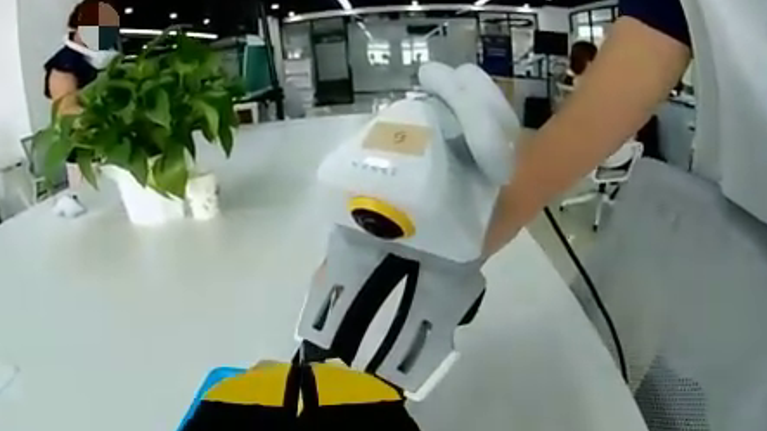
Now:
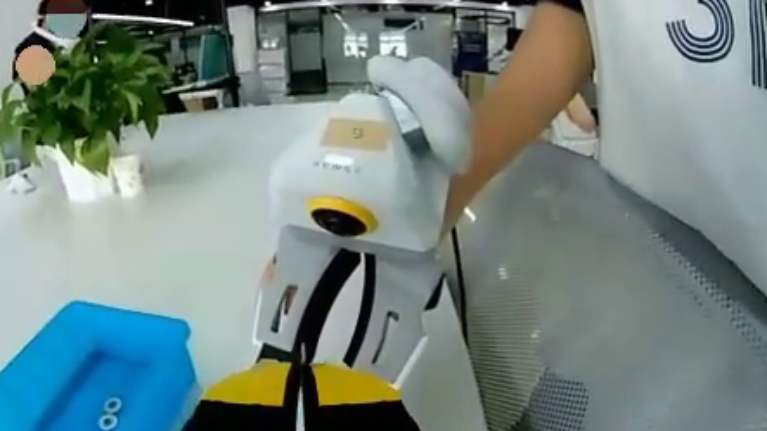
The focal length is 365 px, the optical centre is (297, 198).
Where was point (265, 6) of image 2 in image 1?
[289, 16]
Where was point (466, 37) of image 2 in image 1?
[491, 41]
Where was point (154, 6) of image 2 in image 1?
[180, 19]
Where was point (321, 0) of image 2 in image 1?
[345, 9]
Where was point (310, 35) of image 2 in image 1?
[335, 44]
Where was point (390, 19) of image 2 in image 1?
[412, 26]
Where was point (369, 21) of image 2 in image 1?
[391, 29]
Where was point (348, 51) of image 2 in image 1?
[372, 59]
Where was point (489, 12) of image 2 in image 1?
[511, 15]
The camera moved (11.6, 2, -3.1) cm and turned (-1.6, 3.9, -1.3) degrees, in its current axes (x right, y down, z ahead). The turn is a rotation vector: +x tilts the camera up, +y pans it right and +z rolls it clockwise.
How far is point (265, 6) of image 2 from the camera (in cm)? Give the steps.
Same point in image 1: (289, 16)
Lens distortion: too large to triangulate
Depth by eye ~ 494.4 cm
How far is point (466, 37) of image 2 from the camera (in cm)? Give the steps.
Same point in image 1: (491, 41)
Lens distortion: too large to triangulate
Depth by eye ~ 485.5 cm
